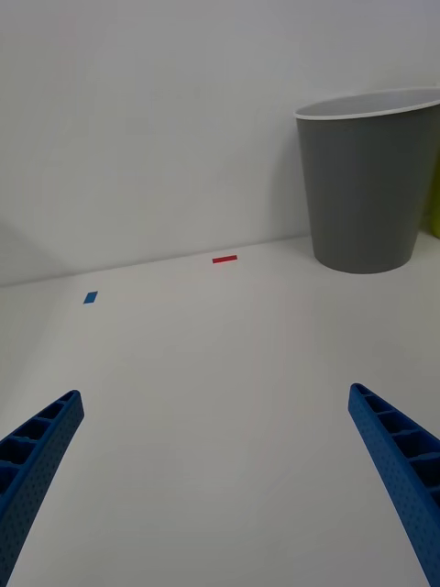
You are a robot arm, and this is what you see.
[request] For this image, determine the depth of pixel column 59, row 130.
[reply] around 56.7cm
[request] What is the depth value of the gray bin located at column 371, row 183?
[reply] around 45.3cm
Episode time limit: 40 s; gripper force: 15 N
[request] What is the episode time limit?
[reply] The episode time limit is 40 s.
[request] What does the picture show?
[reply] Two blue gripper fingers reach over a white surface with a gray container, a small red strip, a small blue mark and part of something yellow near a white wall.
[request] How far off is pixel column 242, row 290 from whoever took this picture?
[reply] around 56.0cm
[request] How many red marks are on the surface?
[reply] There is one red mark.
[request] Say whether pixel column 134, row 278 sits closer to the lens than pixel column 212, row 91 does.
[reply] no
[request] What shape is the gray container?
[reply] It is round and tapered, wider at the top than at the base.
